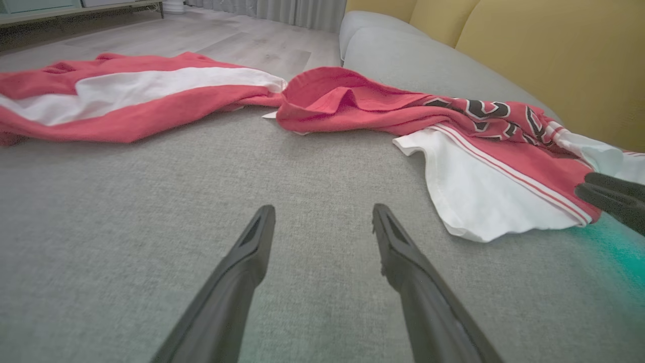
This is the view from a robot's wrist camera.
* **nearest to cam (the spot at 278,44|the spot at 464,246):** spot at 464,246
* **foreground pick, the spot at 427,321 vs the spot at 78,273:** spot at 427,321
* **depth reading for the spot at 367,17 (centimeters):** 178
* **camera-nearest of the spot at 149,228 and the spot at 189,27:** spot at 149,228
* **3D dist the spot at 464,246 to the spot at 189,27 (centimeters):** 273
